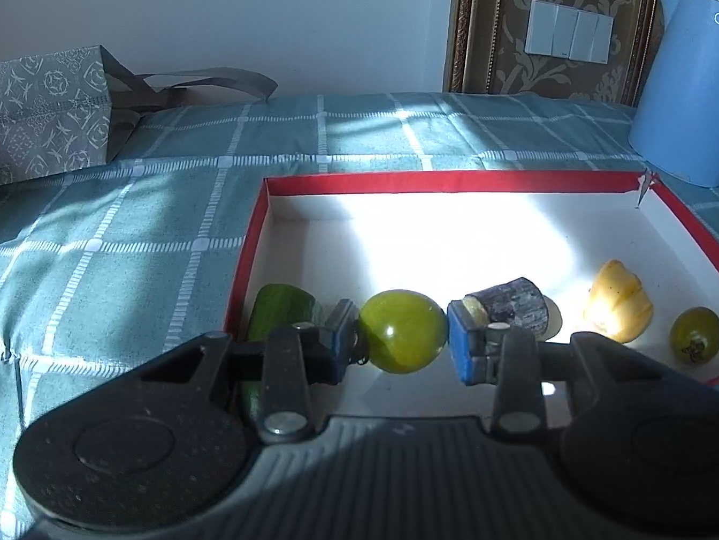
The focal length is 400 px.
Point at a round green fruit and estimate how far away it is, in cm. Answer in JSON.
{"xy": [404, 330], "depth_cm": 12.9}
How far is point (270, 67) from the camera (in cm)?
55.9
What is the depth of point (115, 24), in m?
0.458
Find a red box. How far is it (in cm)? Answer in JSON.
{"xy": [443, 180], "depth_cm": 27.9}
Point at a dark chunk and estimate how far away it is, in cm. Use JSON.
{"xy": [510, 304], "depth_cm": 17.5}
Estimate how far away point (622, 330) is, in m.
0.190
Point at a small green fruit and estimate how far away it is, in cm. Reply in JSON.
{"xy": [695, 335], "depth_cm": 16.9}
